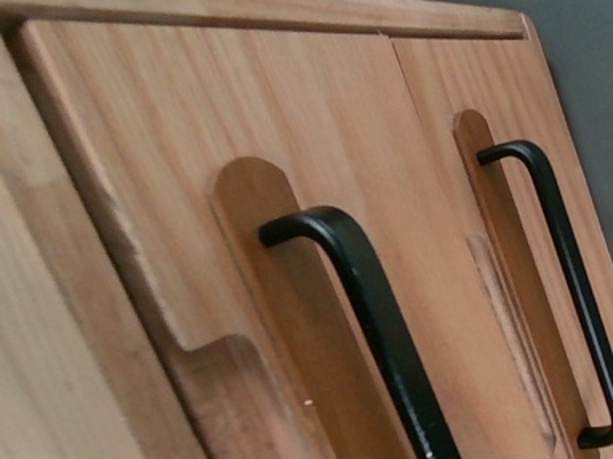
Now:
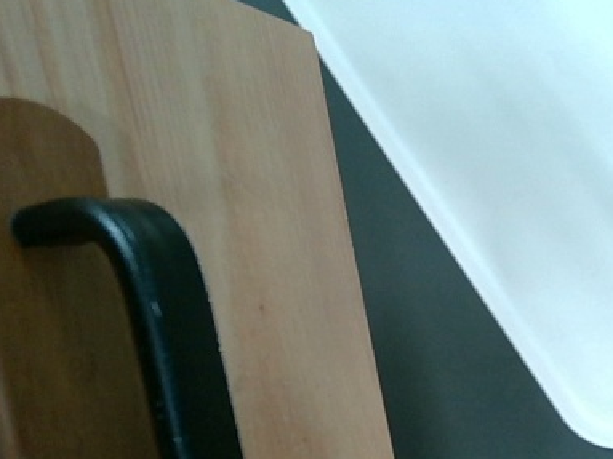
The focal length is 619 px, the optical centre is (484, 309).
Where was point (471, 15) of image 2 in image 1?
out of view
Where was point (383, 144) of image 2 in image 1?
out of view
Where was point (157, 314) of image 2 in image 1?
moved
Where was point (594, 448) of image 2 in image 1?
out of view
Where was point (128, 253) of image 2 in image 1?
moved
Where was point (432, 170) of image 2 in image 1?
out of view
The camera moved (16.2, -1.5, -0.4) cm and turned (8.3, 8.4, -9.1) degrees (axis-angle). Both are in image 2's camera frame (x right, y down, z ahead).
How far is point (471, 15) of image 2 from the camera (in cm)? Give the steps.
Same point in image 1: out of view, so can't triangulate
Depth by eye ≈ 35.1 cm
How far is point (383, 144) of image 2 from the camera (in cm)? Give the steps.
Same point in image 1: out of view, so can't triangulate
Depth by eye ≈ 38.5 cm
